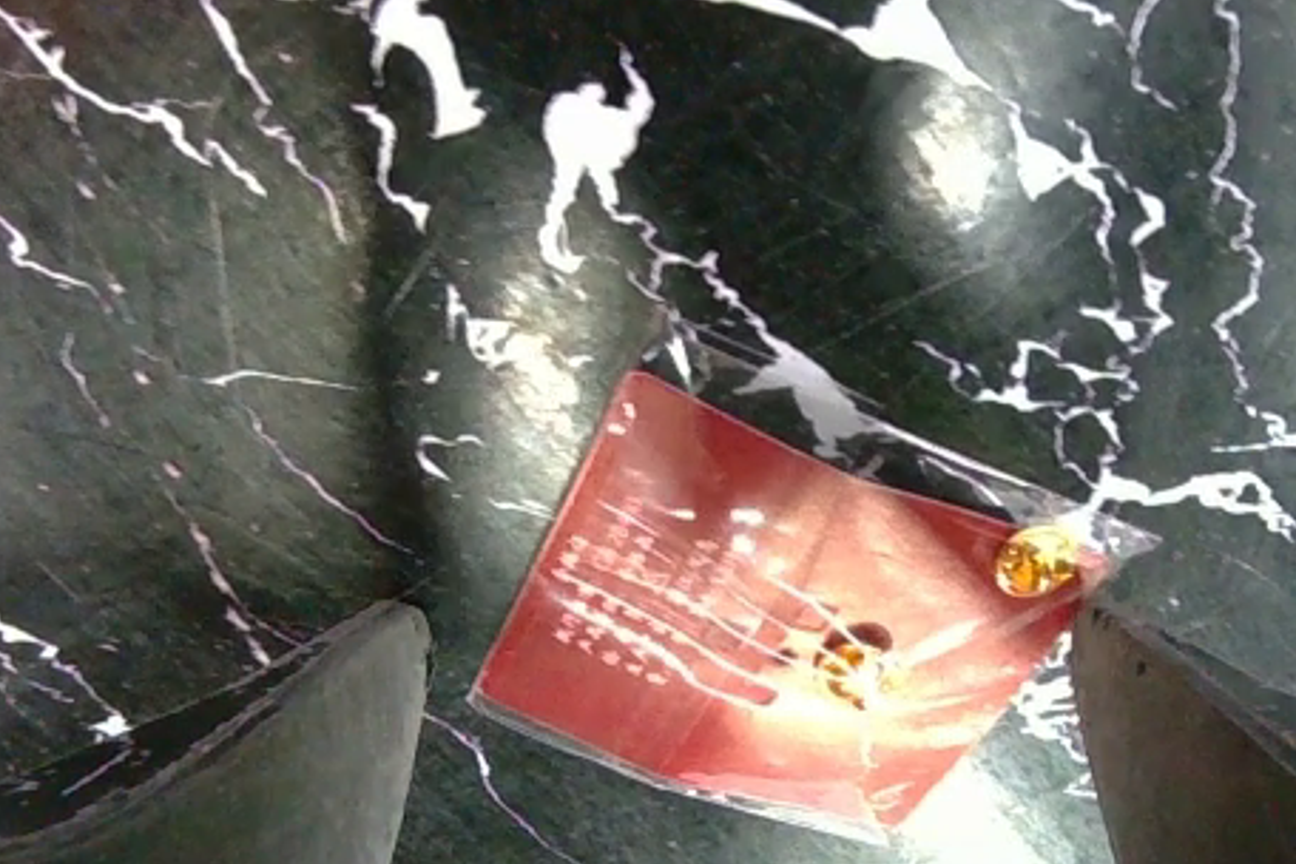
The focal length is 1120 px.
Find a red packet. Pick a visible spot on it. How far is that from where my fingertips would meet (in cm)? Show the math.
Where the fingertips would meet: at (754, 640), depth: about 14.9 cm
Red packet: at (751, 626), depth: about 14.9 cm
Ahead = object depth - fingertip depth = 14.9 - 14.9 = 0.0 cm
Right of the fingertips: about 0.0 cm
Down from the fingertips: about -0.2 cm
Total distance = sqrt(ahead^2 + right^2 + down^2) = sqrt(0.0^2 + 0.0^2 + (-0.2)^2) = 0.2 cm
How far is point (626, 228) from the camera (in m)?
0.12
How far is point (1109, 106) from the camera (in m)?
0.12
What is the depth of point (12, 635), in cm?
15.1
